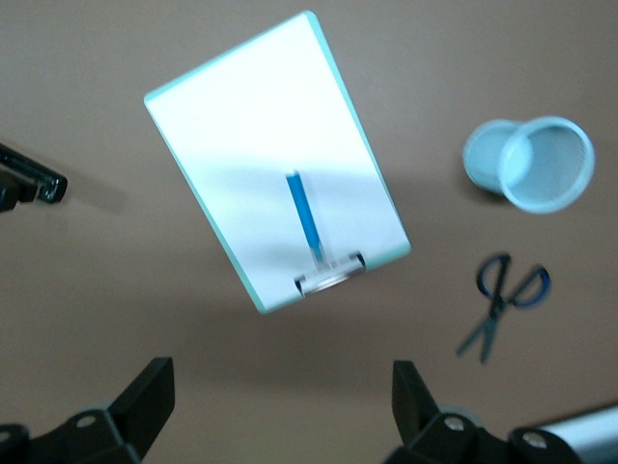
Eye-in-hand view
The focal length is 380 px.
Of point (x=185, y=372) and point (x=51, y=202), which lies nearer to the camera? Point (x=51, y=202).
How far into the scene is point (x=594, y=113), counting from the camera? (in cm) ~44.0 centimeters.
What's the z-distance of point (x=160, y=84) from the camera? (in cm) ~43.5 centimeters.
Say which is nearer to the lens: point (x=216, y=423) or point (x=150, y=115). Point (x=150, y=115).
At what distance from the camera does point (x=221, y=44) appear? (in cm) ~42.3 centimeters.
What distance separates point (x=150, y=115) from point (x=185, y=372)? (in cm) ~35.6 centimeters.
